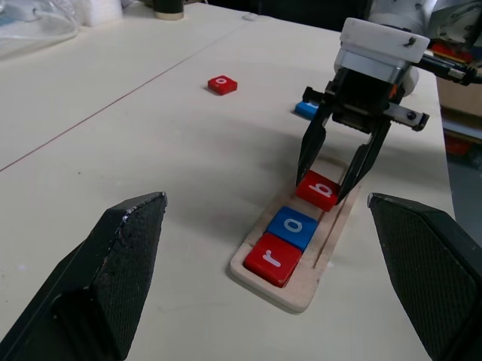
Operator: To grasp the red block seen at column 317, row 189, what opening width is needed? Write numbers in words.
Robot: three centimetres
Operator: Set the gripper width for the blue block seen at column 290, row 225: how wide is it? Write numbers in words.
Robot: three centimetres
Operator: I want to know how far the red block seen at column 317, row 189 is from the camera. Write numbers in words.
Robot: twenty-three centimetres
